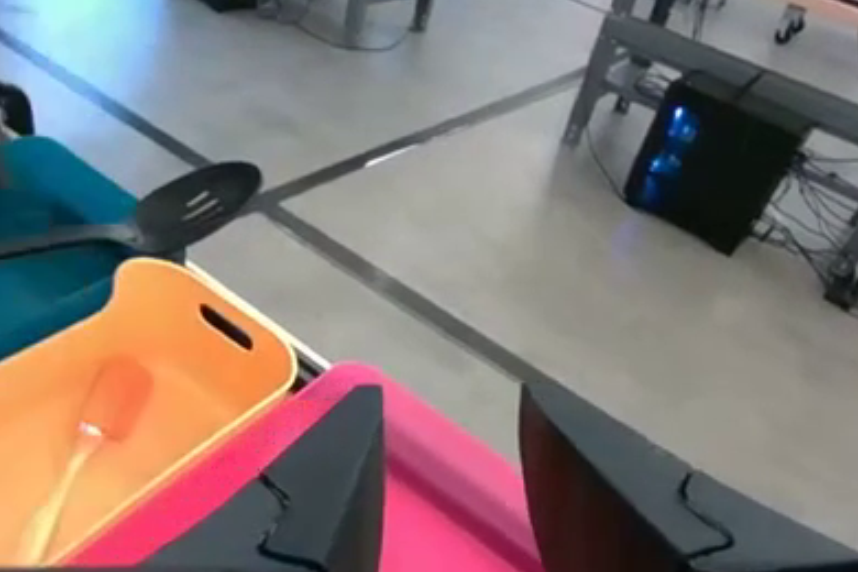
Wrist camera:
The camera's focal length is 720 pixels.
L/R of the black slotted spatula at column 201, row 194 w.r.t. gripper:
Left.
camera-to-black slotted spatula at column 201, row 194 distance:
19.9 in.
